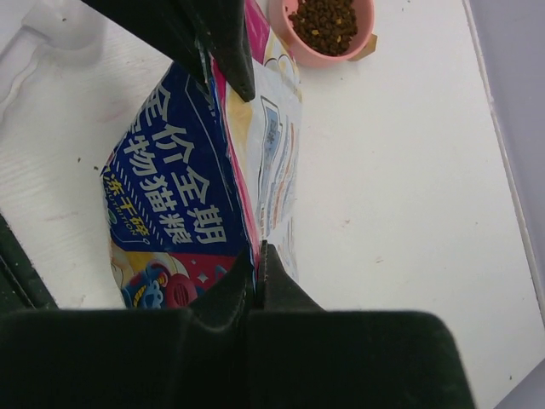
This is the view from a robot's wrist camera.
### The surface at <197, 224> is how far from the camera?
18.1 centimetres

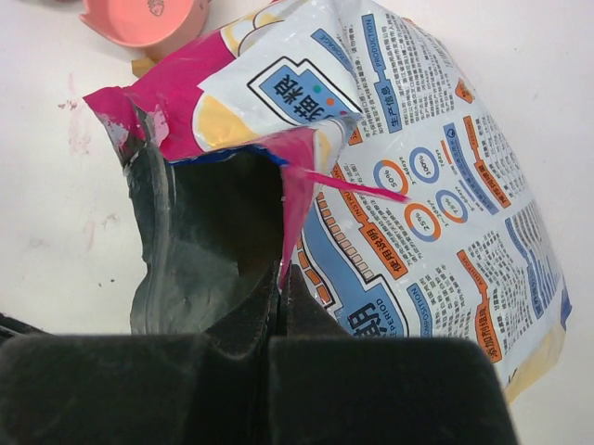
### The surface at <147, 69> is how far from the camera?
38.8 centimetres

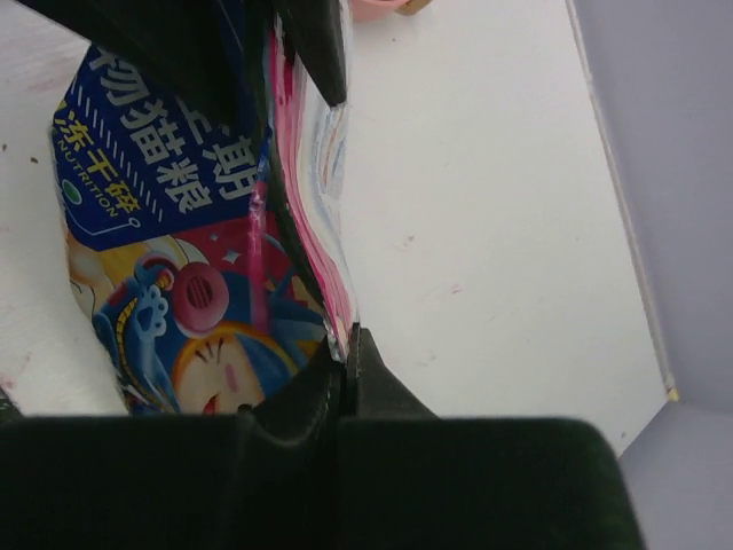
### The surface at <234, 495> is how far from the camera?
3.5 centimetres

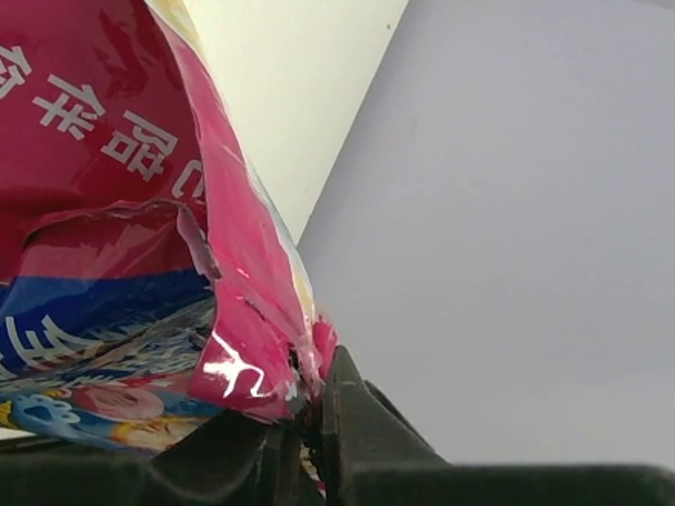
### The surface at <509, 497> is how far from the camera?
3.2 centimetres

